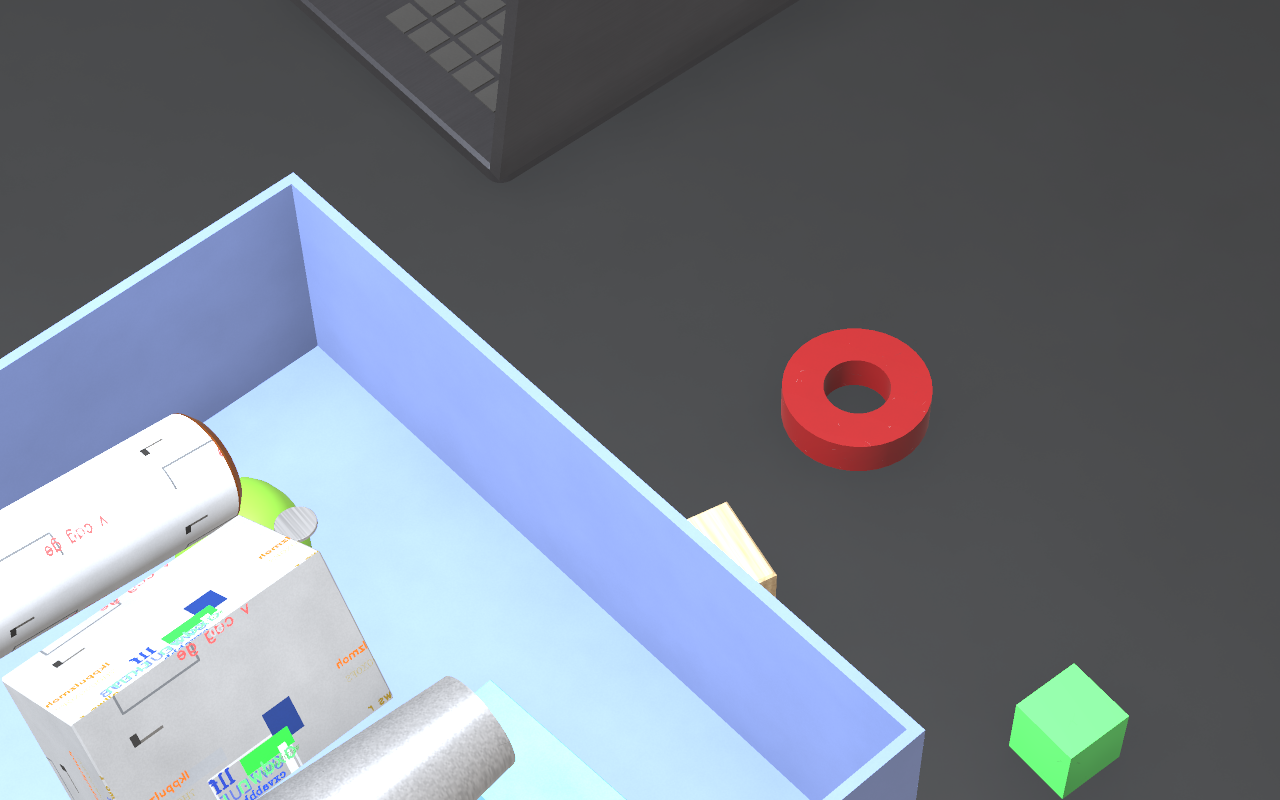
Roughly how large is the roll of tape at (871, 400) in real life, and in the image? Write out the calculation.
Physical size ≈ 7.1 cm
Opposite edges: (781, 400), (931, 400)
Size in the image = 931 - 781 = 150 px
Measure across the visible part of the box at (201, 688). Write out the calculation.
Physical size ≈ 13.7 cm
Opposite edges: (62, 784), (340, 593)
Size in the image = √((340 - 62)² + (784 - 593)²) = 337 px
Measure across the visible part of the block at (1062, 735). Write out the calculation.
Physical size ≈ 4.6 cm
Opposite edges: (1031, 767), (1105, 693)
Size in the image = √((1105 - 1031)² + (767 - 693)²) = 105 px
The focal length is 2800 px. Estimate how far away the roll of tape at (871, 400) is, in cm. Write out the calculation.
Distance from the camera = focal length · physical size / size in the image = 2800 · 7.1 / 150 = 132.5 cm
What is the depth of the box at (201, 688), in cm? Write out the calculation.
Distance from the camera = focal length · physical size / size in the image = 2800 · 13.7 / 337 = 113.8 cm
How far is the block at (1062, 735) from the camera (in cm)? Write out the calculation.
Distance from the camera = focal length · physical size / size in the image = 2800 · 4.6 / 105 = 122.7 cm
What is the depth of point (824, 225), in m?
1.410
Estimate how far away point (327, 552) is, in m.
1.287
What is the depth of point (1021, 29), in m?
1.494
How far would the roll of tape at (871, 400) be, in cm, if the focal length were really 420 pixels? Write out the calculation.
Distance from the camera = focal length · physical size / size in the image = 420 · 7.1 / 150 = 19.9 cm
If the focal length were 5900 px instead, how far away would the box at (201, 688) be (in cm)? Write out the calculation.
Distance from the camera = focal length · physical size / size in the image = 5900 · 13.7 / 337 = 239.9 cm
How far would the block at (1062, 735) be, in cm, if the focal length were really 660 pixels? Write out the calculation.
Distance from the camera = focal length · physical size / size in the image = 660 · 4.6 / 105 = 28.9 cm
